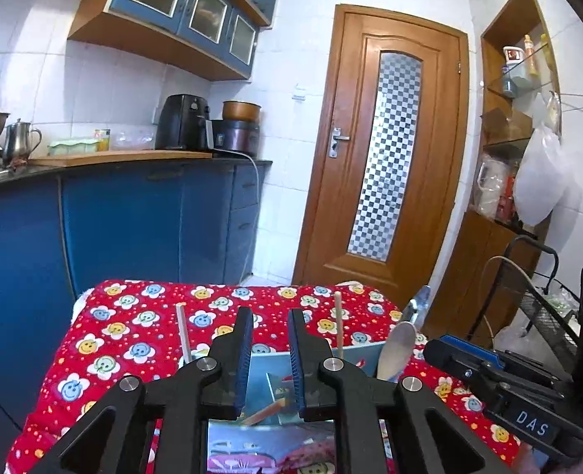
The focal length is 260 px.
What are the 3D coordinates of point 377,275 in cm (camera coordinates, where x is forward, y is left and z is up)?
(152.6, -54.0, -23.5)

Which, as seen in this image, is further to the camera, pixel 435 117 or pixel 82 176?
pixel 435 117

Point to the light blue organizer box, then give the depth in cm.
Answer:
[266,379], 18.1 cm

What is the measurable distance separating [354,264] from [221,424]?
1502 millimetres

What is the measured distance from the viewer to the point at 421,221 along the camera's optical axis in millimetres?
1375

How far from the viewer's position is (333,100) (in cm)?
134.0

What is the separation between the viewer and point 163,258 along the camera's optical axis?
2.742ft

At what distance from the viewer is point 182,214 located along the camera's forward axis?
2.915 feet

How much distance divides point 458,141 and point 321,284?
4.128ft

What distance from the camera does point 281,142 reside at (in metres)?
1.491

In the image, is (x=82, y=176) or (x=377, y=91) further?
(x=377, y=91)

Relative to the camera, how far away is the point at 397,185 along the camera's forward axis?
1378mm

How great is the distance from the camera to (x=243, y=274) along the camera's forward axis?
5.344 feet

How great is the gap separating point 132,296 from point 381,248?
4.590 ft

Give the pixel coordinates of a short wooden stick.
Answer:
[267,412]

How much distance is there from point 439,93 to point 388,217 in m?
0.839

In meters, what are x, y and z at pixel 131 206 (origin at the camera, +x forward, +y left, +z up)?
(0.633, 0.461, 0.094)

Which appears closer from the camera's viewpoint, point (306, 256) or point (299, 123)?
point (299, 123)

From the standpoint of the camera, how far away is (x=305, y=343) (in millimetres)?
90
